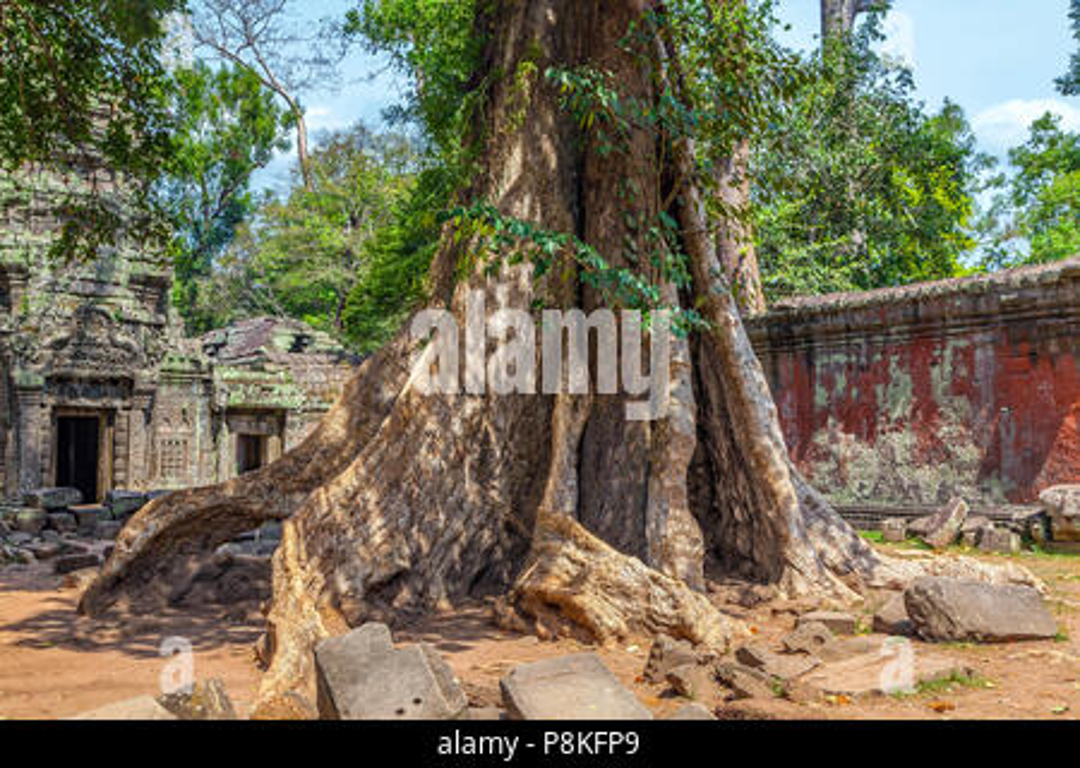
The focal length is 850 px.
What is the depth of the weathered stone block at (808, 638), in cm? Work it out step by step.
Edges: (781, 640), (835, 640)
Real span ≈ 25.4 cm
Apparent span = 835 − 781 = 54 px
Distance = focal length × real span ÷ apparent span = 850 × 25.4 ÷ 54 = 399.8 cm
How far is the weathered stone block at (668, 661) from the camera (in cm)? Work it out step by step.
Edges: (646, 658), (700, 658)
Real span ≈ 23.2 cm
Apparent span = 700 − 646 = 54 px
Distance = focal length × real span ÷ apparent span = 850 × 23.2 ÷ 54 = 365.2 cm
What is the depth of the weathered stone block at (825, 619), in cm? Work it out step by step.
Edges: (795, 620), (860, 624)
Real span ≈ 34.4 cm
Apparent span = √((860 − 795)² + (624 − 620)²) = 65 px
Distance = focal length × real span ÷ apparent span = 850 × 34.4 ÷ 65 = 449.8 cm
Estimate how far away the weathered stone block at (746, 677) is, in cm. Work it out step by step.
Edges: (715, 667), (778, 695)
Real span ≈ 28.2 cm
Apparent span = √((778 − 715)² + (695 − 667)²) = 69 px
Distance = focal length × real span ÷ apparent span = 850 × 28.2 ÷ 69 = 347.4 cm
